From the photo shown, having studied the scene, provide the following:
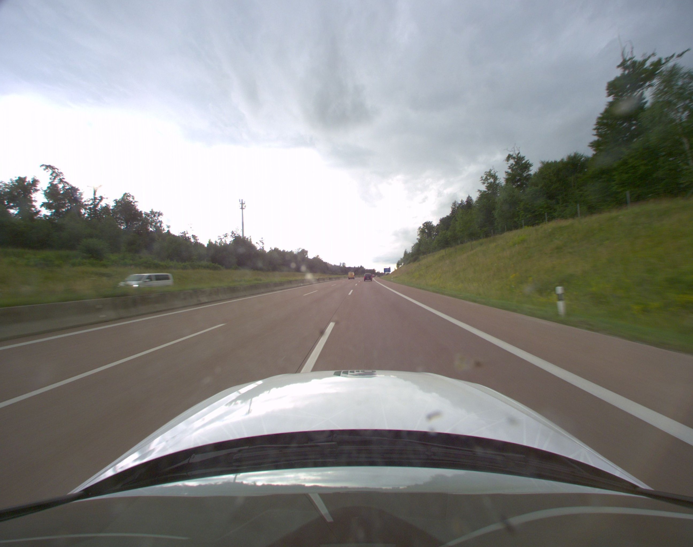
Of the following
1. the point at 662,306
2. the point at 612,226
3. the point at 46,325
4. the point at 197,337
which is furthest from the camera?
the point at 612,226

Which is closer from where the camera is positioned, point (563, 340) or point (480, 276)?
point (563, 340)

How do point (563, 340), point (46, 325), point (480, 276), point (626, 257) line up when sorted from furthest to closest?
point (480, 276), point (626, 257), point (46, 325), point (563, 340)

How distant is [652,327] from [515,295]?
8.11 m

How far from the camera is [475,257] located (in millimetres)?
31561

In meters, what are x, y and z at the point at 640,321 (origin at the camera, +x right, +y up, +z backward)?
(8.36, -1.40, -7.50)

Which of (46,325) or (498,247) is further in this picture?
(498,247)

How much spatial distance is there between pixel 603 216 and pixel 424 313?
20.8m

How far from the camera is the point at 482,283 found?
20.8 metres

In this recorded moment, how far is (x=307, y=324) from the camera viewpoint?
7.95 m

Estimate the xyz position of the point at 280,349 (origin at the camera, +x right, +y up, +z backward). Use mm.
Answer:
(-1469, -1586, -5390)

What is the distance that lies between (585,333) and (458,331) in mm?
2941

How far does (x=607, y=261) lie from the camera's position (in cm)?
1260

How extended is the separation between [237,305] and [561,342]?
13228 millimetres

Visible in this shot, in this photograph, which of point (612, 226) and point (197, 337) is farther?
point (612, 226)

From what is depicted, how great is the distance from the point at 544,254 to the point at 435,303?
12515 millimetres

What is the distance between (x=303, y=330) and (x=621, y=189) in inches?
1192

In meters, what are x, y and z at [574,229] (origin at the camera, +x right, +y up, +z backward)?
(17.86, 3.37, -20.79)

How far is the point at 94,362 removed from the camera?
15.4 ft

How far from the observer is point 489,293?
648 inches

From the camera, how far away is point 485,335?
6250 mm

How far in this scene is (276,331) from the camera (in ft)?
23.3

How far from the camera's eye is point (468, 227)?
137ft
